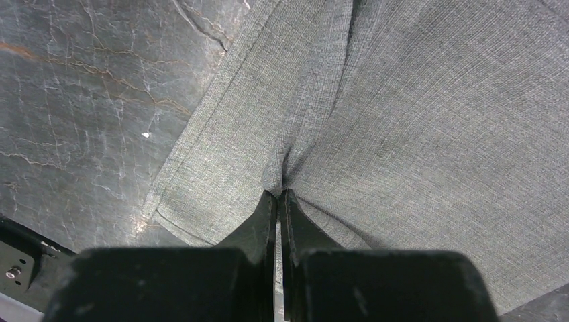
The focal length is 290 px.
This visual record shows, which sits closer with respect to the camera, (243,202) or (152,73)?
(152,73)

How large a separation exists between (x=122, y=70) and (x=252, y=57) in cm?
8.1

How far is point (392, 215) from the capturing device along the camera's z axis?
18.5 centimetres

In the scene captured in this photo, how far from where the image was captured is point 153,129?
0.189 metres

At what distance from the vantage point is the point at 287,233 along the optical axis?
0.089 meters

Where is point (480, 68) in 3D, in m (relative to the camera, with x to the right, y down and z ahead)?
(0.095, -0.045, 0.139)

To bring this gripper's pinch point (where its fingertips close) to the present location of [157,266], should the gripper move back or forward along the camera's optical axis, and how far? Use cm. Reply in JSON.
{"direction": "back", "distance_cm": 11.7}

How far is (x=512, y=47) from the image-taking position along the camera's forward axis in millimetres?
132

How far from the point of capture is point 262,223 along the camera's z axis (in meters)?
0.095

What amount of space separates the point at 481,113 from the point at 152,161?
0.661 feet

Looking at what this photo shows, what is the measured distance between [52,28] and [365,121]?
18.7 cm

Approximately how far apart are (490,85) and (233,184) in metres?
0.157

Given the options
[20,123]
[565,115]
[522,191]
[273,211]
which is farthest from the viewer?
[20,123]

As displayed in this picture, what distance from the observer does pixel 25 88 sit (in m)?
0.189

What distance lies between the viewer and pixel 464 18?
13.0cm

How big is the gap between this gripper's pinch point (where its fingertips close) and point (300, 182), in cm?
3.7

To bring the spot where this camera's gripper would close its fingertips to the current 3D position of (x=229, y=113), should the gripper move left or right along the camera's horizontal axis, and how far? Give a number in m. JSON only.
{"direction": "left", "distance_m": 0.031}

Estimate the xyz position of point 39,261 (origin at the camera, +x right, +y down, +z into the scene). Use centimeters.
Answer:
(-23.2, 9.5, 27.4)

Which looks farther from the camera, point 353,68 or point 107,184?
point 107,184

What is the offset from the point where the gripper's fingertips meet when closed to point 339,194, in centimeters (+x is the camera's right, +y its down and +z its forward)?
(3.7, 0.3, 3.3)

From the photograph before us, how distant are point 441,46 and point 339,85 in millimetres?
50

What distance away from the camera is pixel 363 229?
0.633 feet

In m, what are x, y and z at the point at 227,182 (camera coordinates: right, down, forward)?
(-0.038, 0.014, 0.199)

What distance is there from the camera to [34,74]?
0.183 metres

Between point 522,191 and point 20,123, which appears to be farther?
point 20,123

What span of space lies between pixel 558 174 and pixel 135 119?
25.1 centimetres

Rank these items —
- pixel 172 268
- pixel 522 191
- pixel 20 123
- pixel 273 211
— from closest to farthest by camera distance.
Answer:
1. pixel 172 268
2. pixel 273 211
3. pixel 522 191
4. pixel 20 123
